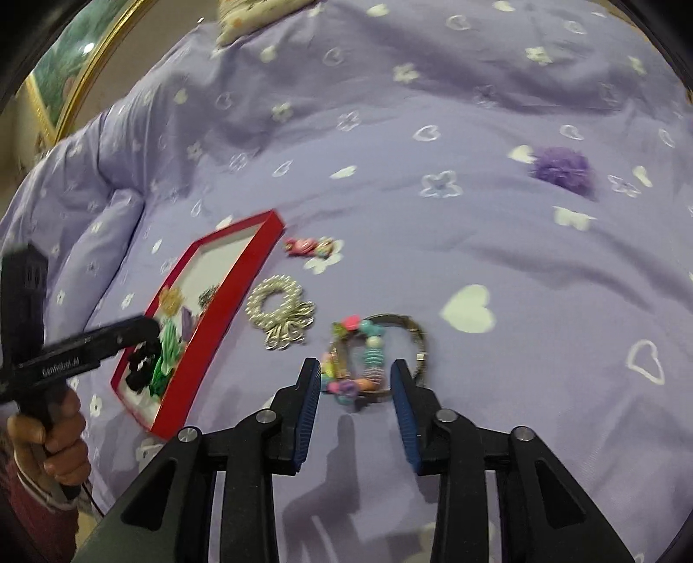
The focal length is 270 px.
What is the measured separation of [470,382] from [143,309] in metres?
0.502

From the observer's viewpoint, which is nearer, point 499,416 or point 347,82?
point 499,416

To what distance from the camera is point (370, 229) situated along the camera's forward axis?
0.257 metres

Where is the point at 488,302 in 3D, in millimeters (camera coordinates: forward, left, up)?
(168, -94, -3)

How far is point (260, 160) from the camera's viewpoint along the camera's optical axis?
0.458 metres

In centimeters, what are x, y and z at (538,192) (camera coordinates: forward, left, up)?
(19.9, -18.1, 10.2)

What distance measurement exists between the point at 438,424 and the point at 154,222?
0.802m

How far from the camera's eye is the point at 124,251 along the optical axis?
1.949 feet

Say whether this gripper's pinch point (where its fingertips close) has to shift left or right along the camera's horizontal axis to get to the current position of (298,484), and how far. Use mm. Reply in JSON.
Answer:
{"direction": "left", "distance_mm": 33}

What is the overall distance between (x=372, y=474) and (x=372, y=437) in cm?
2.3

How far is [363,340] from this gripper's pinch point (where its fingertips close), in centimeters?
5.4

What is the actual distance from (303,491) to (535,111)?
0.539 metres

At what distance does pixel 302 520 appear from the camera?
0.356 feet

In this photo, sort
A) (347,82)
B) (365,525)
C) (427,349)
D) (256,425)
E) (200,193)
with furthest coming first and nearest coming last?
(200,193), (347,82), (427,349), (365,525), (256,425)

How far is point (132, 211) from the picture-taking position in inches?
23.52

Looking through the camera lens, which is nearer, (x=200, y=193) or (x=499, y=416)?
(x=499, y=416)

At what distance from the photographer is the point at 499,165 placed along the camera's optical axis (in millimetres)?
254

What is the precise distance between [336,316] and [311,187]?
0.223m

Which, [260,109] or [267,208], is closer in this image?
[267,208]

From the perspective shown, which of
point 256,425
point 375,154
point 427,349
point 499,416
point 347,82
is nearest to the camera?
point 256,425

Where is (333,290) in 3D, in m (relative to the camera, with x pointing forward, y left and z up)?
(0.228, 0.016, 0.006)

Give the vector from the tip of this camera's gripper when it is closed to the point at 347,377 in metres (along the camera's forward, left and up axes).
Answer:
(0.031, 0.004, -0.013)

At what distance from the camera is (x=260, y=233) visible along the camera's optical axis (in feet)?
0.953

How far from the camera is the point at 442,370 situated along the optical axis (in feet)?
0.499

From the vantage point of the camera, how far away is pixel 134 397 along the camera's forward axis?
245mm

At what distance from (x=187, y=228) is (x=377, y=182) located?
1.397 feet

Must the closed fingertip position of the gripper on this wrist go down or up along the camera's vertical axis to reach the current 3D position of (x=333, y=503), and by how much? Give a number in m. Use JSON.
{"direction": "down", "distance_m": 0.076}
